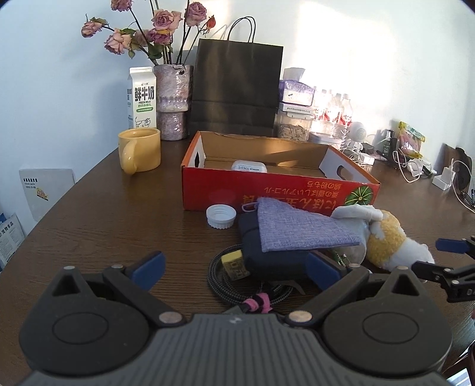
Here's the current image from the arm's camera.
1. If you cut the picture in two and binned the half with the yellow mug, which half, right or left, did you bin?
left
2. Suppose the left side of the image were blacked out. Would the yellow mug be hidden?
yes
